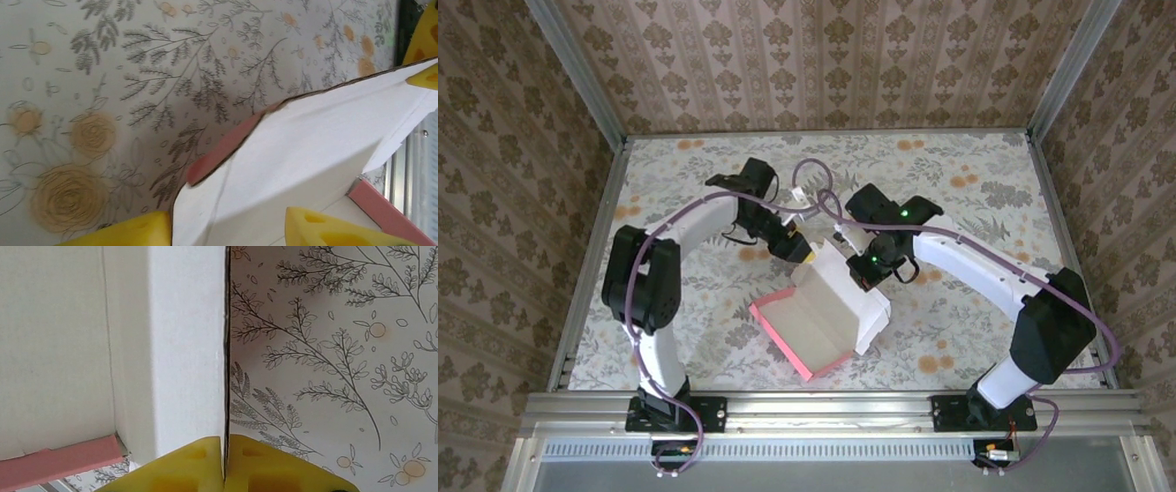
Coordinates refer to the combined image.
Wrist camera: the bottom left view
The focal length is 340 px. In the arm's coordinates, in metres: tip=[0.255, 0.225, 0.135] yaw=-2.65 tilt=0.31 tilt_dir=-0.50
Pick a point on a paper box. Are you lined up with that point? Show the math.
Paper box: at (24, 289)
Spot straight below the gripper: (254, 344)
Gap right in the picture ≈ -0.130 m
Gap up in the picture ≈ 0.038 m
Picture right, in the arm's axes = (cos(yaw), sin(yaw)) = (cos(-2.65), sin(-2.65)) = (-0.882, -0.472)
Picture up, in the arm's axes = (-sin(yaw), cos(yaw)) = (0.472, -0.882)
Move = gap right × picture right + gap up × picture up = -0.130 × (-0.882, -0.472) + 0.038 × (0.472, -0.882) = (0.133, 0.028) m
Target = tip + move = (0.255, 0.225) + (0.133, 0.028) = (0.388, 0.253) m
Length of the move = √(0.133² + 0.028²) = 0.136 m
Lined up (within 0.02 m)? 0.136 ≥ 0.02, so no
